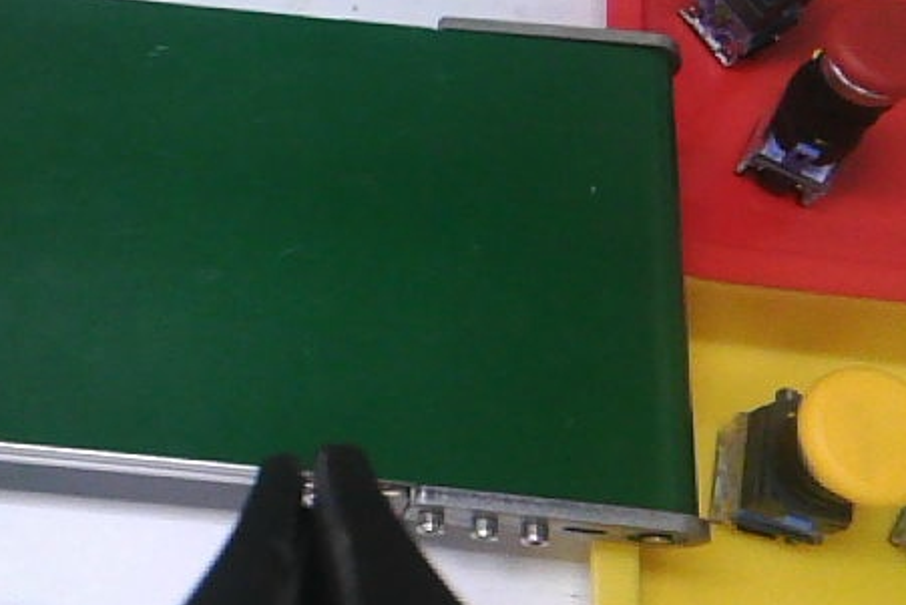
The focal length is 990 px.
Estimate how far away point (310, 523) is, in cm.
9.5
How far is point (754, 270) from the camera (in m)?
0.339
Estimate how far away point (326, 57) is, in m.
0.322
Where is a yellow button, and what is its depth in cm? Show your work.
Pixel: (868, 433)
Opposite edges: (870, 368), (870, 503)
Size in pixels = 503 - 368 = 135 px
True size ≈ 3.7 cm
Distance from the camera = focal length · true size / size in pixels = 990 · 3.7 / 135 = 27.1 cm
